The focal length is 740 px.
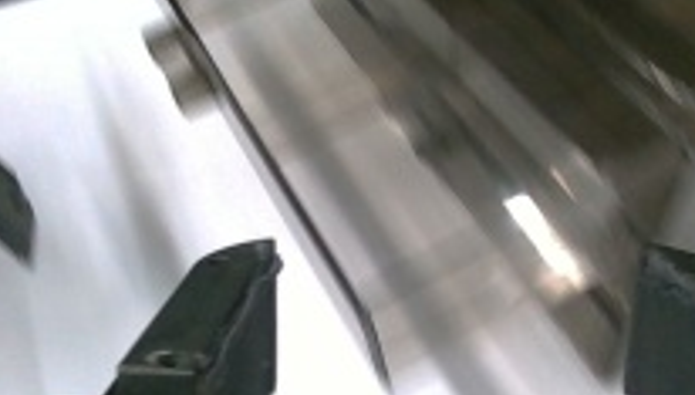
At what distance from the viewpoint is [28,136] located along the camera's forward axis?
33.9 centimetres

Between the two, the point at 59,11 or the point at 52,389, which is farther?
the point at 59,11

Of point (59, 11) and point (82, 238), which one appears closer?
point (82, 238)

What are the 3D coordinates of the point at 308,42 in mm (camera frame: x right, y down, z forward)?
(-18, -74, 359)

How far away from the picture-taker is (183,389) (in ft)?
0.222

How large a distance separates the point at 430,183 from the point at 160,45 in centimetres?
11.9

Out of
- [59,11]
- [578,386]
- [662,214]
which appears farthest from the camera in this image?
[59,11]

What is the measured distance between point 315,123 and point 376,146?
3.1 centimetres

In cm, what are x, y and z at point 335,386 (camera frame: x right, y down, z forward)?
(-0.4, 6.3, 24.0)

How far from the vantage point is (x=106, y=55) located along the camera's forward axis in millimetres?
373

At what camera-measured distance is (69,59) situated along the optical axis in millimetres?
375

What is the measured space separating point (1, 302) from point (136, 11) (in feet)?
0.590

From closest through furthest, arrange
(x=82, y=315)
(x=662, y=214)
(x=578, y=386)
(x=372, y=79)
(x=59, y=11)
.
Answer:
(x=662, y=214), (x=578, y=386), (x=82, y=315), (x=372, y=79), (x=59, y=11)

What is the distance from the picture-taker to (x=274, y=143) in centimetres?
31.8

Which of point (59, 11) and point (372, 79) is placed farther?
point (59, 11)

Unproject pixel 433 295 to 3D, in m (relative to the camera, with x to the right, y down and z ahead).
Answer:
(0.018, 0.020, 0.149)

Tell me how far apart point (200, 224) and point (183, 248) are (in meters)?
0.012

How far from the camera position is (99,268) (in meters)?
0.285

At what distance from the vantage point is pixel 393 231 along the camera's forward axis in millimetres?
279

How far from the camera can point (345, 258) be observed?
0.275 m

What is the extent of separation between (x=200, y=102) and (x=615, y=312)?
0.131 meters

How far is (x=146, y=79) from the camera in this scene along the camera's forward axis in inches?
14.05

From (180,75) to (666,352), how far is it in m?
0.165
